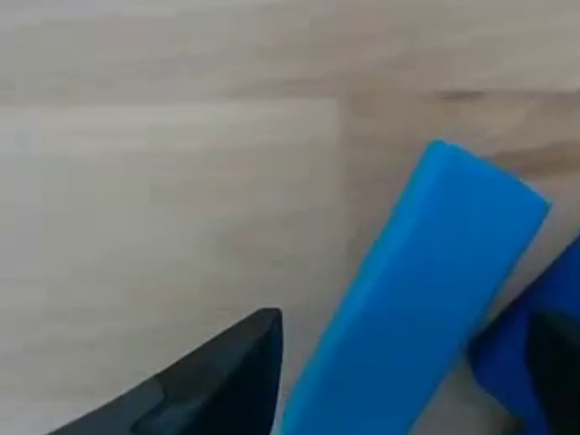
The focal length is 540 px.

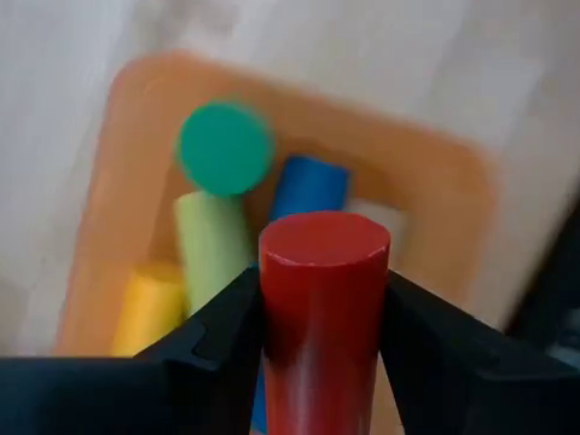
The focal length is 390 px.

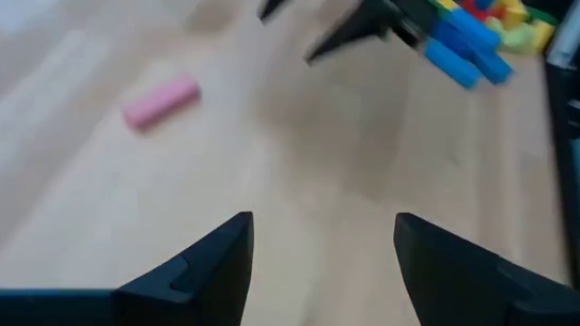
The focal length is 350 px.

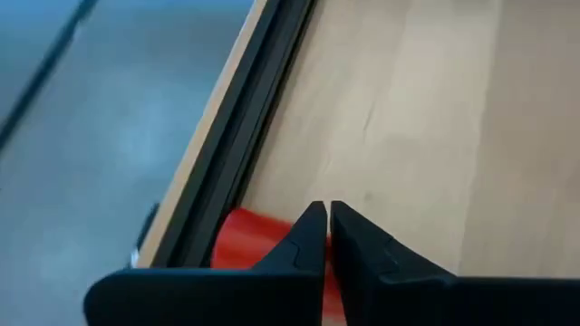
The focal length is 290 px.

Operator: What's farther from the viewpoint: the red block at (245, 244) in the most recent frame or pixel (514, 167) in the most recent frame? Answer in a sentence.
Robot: Pixel (514, 167) in the most recent frame is further.
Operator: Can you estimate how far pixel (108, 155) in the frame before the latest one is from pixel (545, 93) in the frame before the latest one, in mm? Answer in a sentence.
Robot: I get 544 mm.
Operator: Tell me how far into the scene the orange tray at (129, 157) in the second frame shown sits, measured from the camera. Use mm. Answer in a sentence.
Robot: Its depth is about 180 mm.
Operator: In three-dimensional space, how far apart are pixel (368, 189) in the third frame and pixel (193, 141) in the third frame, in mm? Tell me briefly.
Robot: approx 177 mm
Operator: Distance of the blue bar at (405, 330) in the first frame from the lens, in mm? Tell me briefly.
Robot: Maybe 103 mm.
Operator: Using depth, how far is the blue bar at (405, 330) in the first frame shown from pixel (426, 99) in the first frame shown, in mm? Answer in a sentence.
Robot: They're about 46 mm apart.
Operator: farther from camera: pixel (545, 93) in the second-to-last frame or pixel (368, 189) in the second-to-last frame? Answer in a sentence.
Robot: Pixel (545, 93) in the second-to-last frame lies farther out.
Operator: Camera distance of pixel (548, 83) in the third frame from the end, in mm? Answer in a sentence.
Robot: The depth is 196 mm.
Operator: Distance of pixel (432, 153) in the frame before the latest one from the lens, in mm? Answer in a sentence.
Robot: It's about 380 mm away.
